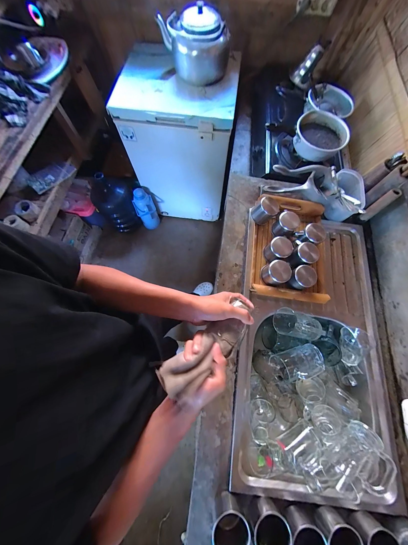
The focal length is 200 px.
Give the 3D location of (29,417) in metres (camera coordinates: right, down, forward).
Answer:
(-0.154, 0.127, 0.180)

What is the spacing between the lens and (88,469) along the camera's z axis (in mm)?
226

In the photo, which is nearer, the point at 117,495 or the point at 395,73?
the point at 117,495

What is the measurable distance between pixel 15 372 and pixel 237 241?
0.58 m

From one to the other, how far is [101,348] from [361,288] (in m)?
0.73

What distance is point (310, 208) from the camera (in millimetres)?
642

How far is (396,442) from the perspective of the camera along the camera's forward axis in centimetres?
50.0

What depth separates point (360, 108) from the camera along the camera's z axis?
2.847 ft

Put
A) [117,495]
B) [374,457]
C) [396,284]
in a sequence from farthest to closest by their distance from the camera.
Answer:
[396,284] → [374,457] → [117,495]

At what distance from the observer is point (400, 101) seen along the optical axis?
70.2 centimetres

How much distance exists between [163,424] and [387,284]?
28.41 inches

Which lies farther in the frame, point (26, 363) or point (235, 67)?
point (235, 67)

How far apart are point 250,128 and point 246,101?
8.79 inches

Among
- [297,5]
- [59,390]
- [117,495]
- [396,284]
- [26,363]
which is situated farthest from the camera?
[297,5]

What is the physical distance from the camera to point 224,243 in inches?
25.20

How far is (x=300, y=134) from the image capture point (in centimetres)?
71.1

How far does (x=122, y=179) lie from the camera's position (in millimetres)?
1417

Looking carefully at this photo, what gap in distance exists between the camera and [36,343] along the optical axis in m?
0.20

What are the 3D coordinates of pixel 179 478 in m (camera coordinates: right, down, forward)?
(-0.134, 1.140, 1.131)

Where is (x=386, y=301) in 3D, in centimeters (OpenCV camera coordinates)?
(56.0, 8.4, 59.2)

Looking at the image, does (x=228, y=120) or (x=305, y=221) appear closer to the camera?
(x=305, y=221)

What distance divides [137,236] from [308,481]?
5.268 feet

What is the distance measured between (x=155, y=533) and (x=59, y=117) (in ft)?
7.41
